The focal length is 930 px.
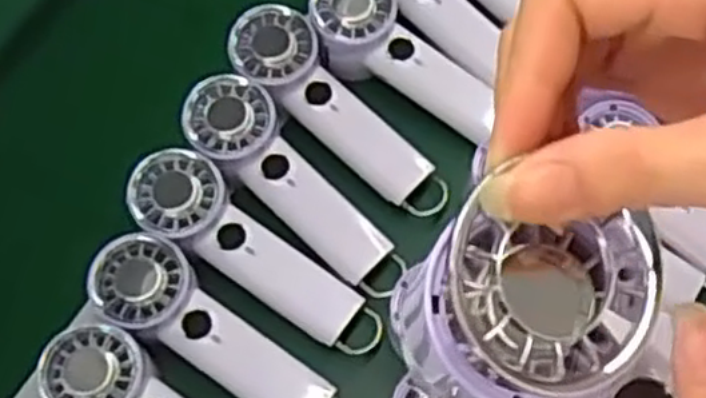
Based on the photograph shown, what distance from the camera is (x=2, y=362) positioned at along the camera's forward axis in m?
0.75

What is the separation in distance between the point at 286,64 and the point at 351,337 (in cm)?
20.1

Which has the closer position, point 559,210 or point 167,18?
point 559,210

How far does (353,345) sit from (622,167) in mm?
439

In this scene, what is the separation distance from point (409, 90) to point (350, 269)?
0.483 ft

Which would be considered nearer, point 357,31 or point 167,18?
point 357,31

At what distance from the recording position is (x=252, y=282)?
0.64m

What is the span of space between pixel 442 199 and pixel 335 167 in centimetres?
8.0

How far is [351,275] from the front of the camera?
2.107ft

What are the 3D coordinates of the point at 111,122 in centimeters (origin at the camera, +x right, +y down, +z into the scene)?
(-20.5, -6.5, 81.9)

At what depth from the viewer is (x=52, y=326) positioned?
766 mm

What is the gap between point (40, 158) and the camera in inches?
31.95

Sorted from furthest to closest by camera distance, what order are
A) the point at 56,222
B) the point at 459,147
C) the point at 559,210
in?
the point at 56,222, the point at 459,147, the point at 559,210

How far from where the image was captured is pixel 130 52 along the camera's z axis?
82.6 cm

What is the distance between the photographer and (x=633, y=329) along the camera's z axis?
22.2 cm

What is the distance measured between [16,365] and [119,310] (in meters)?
0.19

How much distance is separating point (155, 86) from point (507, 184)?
0.65 meters

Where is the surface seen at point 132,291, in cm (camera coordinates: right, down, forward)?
(-14.1, 6.0, 61.4)

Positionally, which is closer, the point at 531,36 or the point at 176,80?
the point at 531,36

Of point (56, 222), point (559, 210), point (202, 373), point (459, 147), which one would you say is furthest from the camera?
point (56, 222)

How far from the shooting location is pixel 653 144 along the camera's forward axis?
0.20m

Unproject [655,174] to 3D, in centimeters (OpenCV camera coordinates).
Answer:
(6.8, -0.6, 20.3)

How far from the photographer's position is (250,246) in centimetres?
64.5
